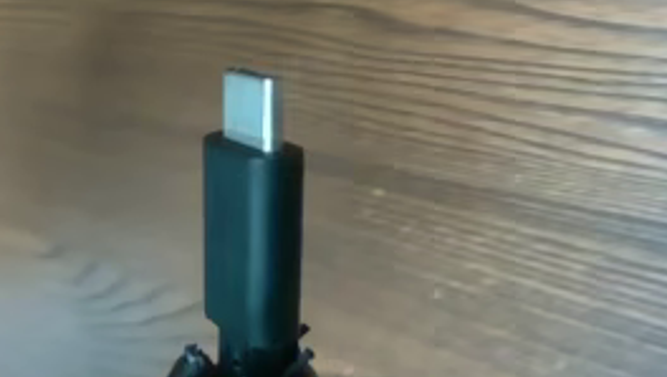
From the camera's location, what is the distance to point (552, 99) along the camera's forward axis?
12.10 inches

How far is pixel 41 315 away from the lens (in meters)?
0.54

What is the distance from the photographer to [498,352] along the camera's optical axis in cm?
33.5

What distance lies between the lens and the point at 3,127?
0.55 meters

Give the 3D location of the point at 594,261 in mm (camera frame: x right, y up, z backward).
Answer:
(93, -25, -306)

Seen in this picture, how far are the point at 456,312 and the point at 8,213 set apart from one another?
346mm

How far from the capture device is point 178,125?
43.5 cm

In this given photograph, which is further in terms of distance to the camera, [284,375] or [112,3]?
[112,3]

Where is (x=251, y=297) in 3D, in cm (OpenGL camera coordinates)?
(-0.9, -1.1, -8.6)

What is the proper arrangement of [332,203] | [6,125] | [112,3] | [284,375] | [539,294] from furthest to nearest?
[6,125], [112,3], [332,203], [539,294], [284,375]

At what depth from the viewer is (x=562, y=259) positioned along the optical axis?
31.4cm

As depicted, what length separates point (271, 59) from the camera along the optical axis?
1.273 feet

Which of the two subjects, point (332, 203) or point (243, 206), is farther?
point (332, 203)

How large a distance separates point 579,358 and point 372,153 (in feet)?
0.38

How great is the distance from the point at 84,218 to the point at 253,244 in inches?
17.23

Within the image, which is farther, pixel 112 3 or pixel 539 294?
pixel 112 3

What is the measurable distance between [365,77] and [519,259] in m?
0.10

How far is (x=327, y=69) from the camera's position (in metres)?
0.37

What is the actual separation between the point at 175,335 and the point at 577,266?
23.4cm

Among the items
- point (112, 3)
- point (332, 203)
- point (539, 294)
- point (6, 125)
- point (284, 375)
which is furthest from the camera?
point (6, 125)

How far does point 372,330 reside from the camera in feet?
1.22

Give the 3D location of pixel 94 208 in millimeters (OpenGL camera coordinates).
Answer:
(-146, -12, -492)

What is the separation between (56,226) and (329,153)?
0.760 feet
